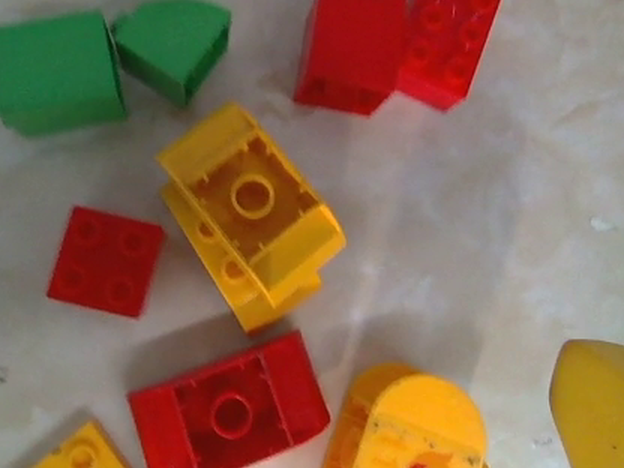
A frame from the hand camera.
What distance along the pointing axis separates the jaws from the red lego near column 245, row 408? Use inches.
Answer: 2.5 in
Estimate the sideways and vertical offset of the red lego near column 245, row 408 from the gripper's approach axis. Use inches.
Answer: 0.2 in left, 3.3 in down
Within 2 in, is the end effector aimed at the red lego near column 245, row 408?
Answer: no
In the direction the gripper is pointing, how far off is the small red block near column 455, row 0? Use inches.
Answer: 6.3 in
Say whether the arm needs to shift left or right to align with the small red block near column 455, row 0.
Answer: right
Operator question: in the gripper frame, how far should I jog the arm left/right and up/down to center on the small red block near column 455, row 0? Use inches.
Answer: 3.0 in right, 1.0 in up
